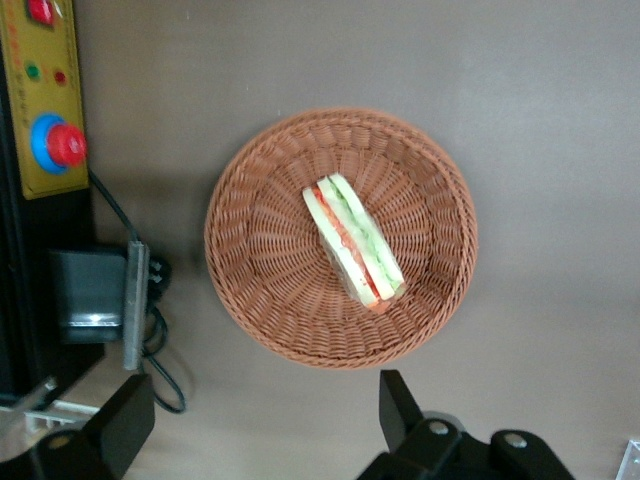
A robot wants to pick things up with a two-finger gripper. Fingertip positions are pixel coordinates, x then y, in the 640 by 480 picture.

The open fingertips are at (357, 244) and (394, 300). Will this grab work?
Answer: No

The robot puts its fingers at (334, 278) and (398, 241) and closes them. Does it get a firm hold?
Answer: Yes

